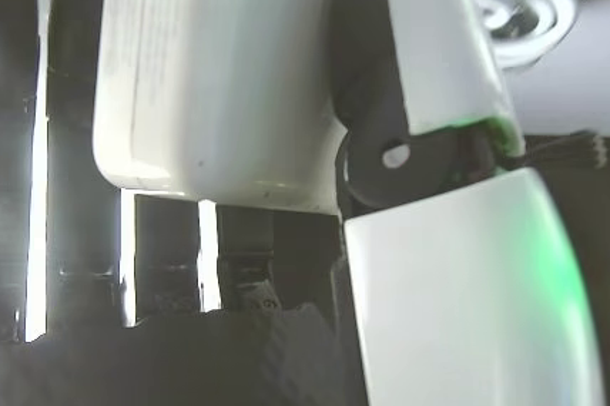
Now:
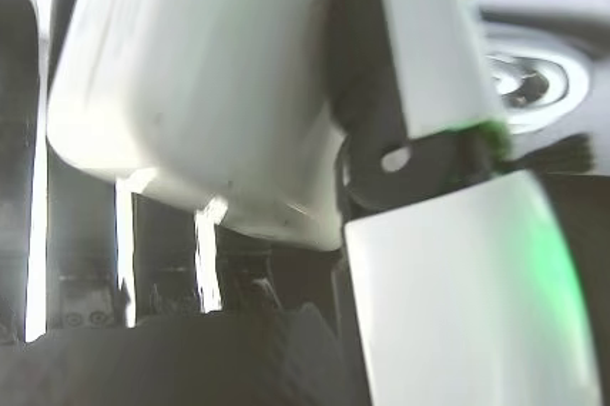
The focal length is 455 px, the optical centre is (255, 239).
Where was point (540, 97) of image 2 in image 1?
[531, 30]
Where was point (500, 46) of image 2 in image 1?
out of view
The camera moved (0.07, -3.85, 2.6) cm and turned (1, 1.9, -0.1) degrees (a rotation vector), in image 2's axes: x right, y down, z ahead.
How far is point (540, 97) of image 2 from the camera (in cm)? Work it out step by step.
Same point in image 1: (531, 30)
Lens distortion: too large to triangulate
Depth by eye ≈ 21.8 cm
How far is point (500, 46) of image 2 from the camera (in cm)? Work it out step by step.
Same point in image 1: out of view, so can't triangulate
Depth by eye ≈ 18.7 cm
